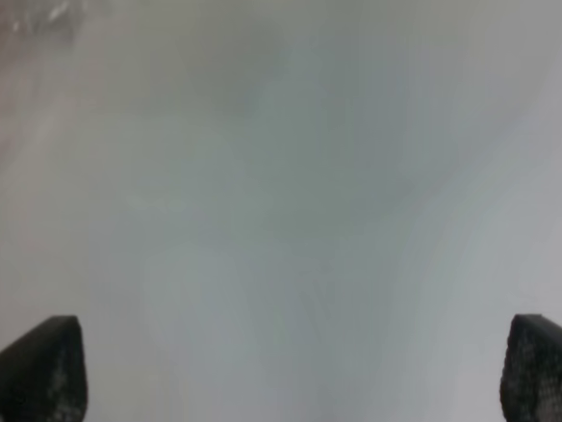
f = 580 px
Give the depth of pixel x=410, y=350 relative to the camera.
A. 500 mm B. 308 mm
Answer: B.
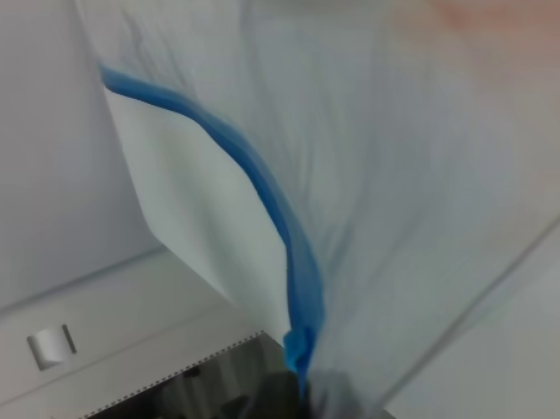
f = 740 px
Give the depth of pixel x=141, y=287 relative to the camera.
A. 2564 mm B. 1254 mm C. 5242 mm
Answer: B.
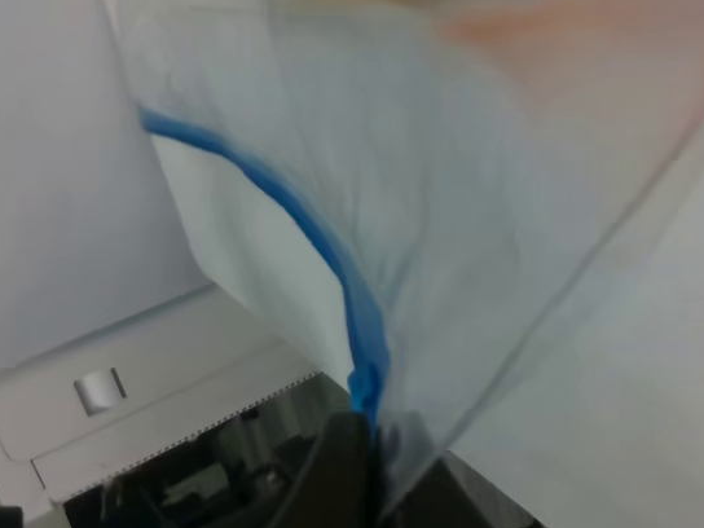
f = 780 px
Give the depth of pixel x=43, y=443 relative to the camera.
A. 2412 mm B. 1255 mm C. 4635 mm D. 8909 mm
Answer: B.
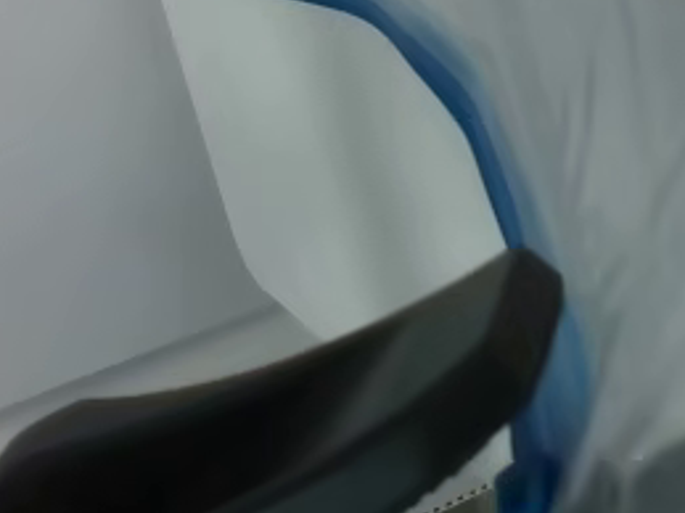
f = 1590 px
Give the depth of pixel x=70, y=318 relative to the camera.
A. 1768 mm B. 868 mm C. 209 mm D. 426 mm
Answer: B.
